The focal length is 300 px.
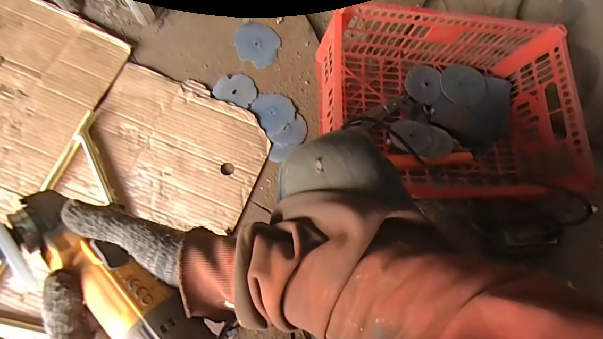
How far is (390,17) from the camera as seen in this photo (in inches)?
20.02

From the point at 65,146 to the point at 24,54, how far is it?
19.9 centimetres

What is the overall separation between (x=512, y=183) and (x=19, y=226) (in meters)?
0.766

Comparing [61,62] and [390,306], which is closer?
[390,306]

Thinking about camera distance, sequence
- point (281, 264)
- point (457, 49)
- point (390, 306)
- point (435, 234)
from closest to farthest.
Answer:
point (390, 306), point (281, 264), point (435, 234), point (457, 49)

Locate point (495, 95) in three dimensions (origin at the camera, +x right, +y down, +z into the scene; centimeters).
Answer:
(40.3, -15.4, 62.6)

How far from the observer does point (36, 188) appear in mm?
510

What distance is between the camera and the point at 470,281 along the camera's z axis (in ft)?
0.639

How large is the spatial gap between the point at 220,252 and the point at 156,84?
1.469ft

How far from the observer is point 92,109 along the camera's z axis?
548 mm

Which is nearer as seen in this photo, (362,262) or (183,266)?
(362,262)

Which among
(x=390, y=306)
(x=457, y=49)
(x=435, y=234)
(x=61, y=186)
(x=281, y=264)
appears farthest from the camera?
(x=457, y=49)

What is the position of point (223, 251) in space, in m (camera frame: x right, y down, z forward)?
(-0.068, 0.071, 0.262)

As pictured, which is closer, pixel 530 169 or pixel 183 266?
pixel 183 266

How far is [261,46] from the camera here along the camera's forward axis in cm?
61.5

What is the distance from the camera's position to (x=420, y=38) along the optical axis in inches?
21.92

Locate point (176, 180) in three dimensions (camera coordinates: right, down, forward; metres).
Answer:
(-0.225, 0.021, 0.544)

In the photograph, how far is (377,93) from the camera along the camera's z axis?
61.0 cm

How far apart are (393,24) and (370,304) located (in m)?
0.478

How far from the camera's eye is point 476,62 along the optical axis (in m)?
0.638

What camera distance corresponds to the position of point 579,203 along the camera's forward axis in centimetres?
47.5

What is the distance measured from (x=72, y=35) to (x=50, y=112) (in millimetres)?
158

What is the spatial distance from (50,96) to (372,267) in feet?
2.053
